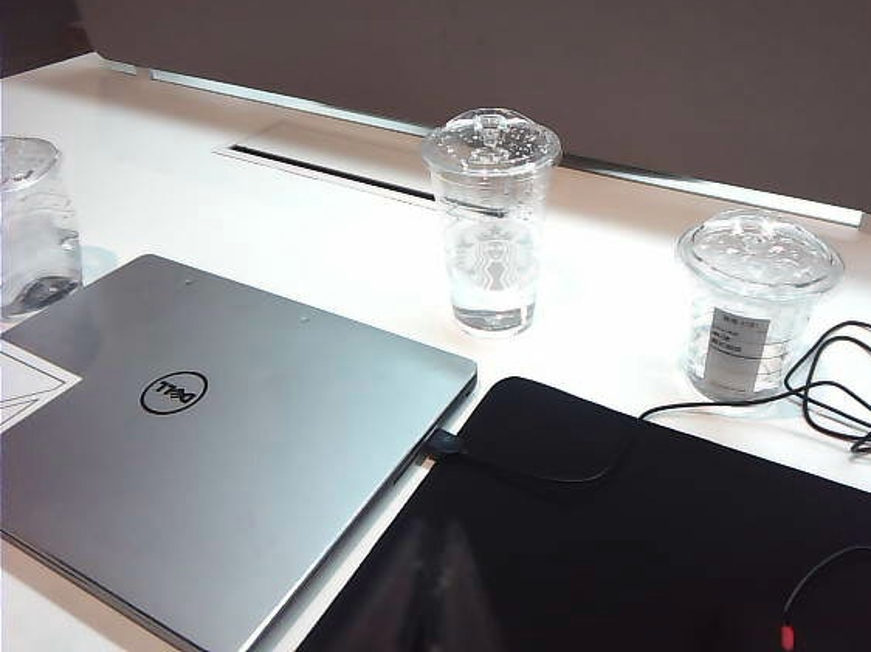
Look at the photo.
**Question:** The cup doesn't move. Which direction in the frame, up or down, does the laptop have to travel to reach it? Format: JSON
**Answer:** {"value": "up"}

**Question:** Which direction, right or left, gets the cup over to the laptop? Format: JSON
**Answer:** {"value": "left"}

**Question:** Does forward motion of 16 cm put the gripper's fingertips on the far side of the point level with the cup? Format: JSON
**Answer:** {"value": false}

